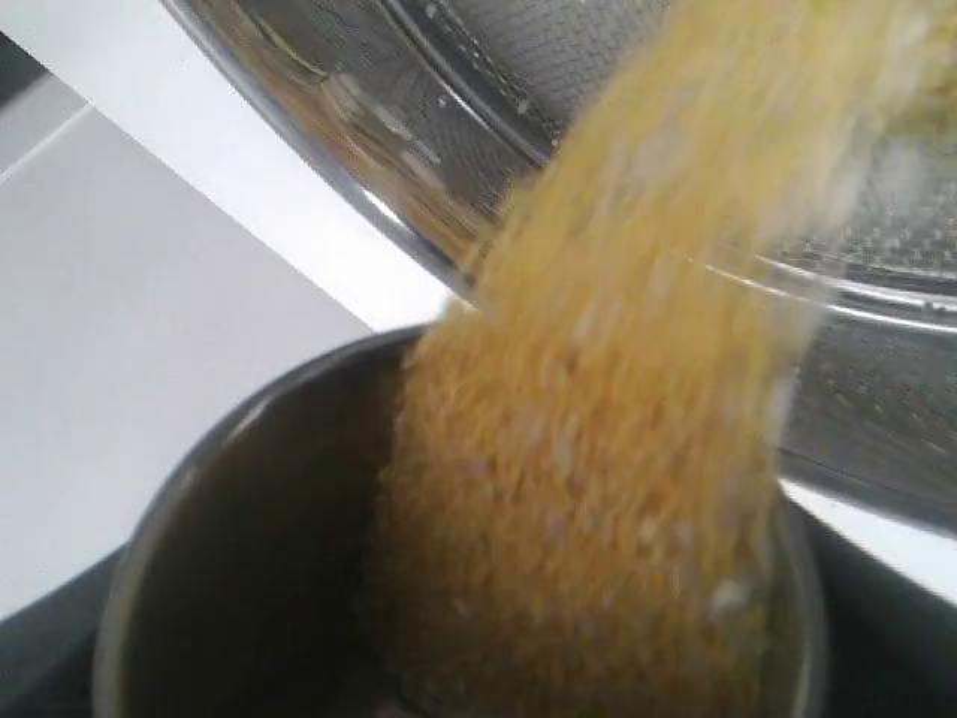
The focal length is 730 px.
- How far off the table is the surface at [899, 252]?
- Its height is 0.00 m.
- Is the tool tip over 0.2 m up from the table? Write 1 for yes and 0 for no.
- 0.
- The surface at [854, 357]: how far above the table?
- Its height is 0.02 m.
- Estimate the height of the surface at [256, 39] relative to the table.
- Its height is 0.04 m.
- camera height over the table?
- The camera is at 0.10 m.
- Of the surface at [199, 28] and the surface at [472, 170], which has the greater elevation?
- The surface at [199, 28] is higher.
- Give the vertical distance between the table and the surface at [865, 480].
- It's 0.04 m up.
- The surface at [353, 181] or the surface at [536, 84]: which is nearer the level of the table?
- The surface at [536, 84] is lower.
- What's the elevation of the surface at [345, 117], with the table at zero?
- It's 0.03 m up.
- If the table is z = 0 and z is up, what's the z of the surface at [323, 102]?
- Its height is 0.04 m.
